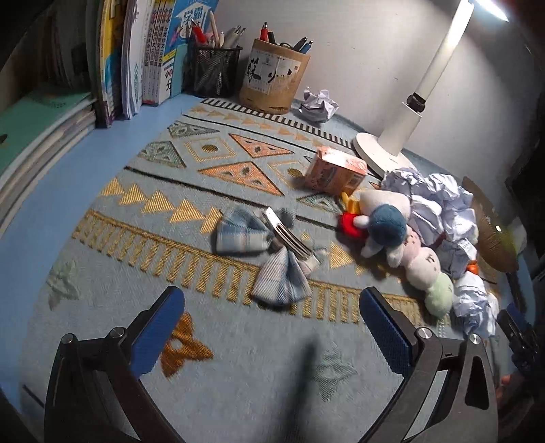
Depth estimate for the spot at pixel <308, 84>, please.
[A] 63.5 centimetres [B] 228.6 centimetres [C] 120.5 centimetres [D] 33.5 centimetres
D
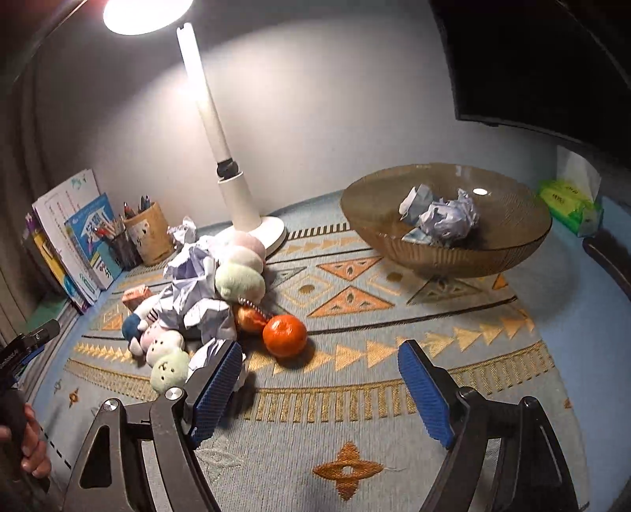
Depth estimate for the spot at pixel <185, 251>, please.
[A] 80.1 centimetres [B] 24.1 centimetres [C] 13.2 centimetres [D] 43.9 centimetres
B
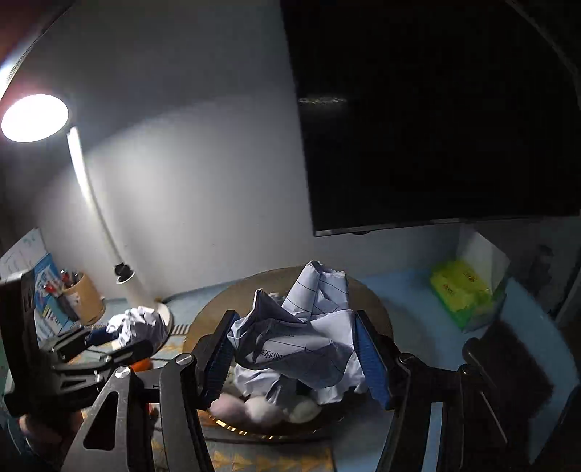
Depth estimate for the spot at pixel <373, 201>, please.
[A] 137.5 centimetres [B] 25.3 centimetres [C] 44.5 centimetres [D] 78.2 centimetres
B
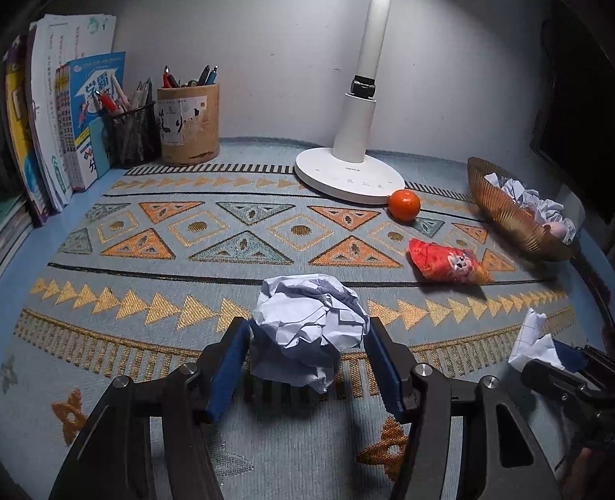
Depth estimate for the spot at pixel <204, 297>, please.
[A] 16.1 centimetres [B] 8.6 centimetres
A
